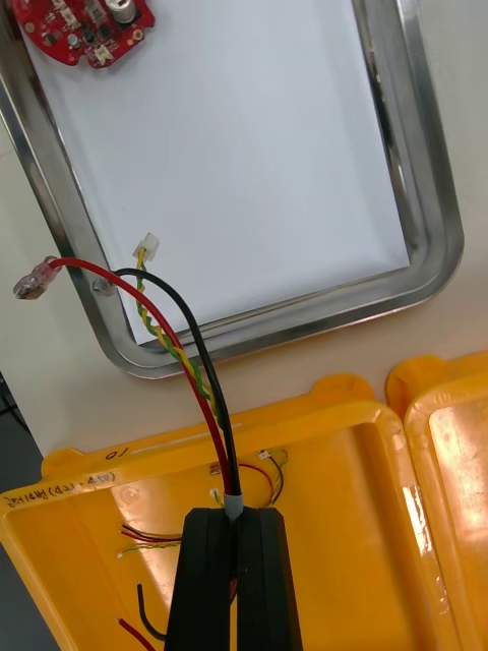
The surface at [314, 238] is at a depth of 28.6 cm.
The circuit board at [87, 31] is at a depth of 25.1 cm.
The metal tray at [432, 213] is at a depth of 25.7 cm.
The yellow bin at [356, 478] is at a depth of 33.3 cm.
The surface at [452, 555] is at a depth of 27.1 cm.
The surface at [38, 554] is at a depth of 31.5 cm.
